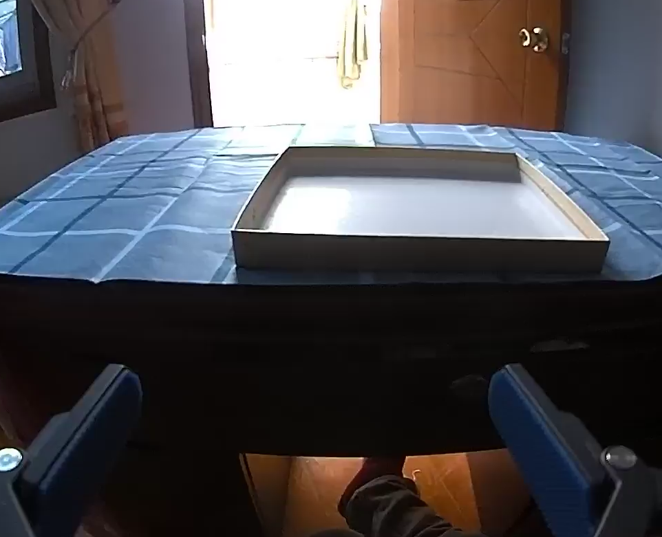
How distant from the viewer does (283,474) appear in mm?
878

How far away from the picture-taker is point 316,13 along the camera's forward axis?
2.689 m

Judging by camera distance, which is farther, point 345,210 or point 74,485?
point 345,210

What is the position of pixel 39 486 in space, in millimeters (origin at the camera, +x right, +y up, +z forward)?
(-55, -43, 58)

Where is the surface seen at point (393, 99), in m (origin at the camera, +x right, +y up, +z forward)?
(0.256, 0.681, 1.594)

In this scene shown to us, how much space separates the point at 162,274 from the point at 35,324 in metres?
0.160

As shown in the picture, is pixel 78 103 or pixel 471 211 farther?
pixel 78 103

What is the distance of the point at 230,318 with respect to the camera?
31.0 centimetres

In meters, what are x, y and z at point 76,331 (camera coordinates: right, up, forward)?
(-0.229, -0.060, 0.329)

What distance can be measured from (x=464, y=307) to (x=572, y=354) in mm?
118

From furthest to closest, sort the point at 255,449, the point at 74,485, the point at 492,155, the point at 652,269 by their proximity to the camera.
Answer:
the point at 492,155 → the point at 255,449 → the point at 652,269 → the point at 74,485

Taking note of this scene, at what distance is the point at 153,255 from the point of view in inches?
13.35

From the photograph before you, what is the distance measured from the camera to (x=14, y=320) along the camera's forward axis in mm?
333

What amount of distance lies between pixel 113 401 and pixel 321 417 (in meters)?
0.281

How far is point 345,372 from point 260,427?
0.108 meters

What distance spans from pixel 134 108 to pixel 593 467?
5.246 feet

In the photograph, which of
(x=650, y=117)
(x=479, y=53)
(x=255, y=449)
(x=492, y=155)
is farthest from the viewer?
(x=479, y=53)

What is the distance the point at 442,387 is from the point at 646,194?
1.473ft

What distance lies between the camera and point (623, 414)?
13.77 inches

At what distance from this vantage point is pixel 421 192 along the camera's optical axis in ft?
1.512

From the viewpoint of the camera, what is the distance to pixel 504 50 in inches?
39.76

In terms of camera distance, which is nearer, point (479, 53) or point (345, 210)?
point (345, 210)

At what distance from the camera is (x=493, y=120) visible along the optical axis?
3.753 feet
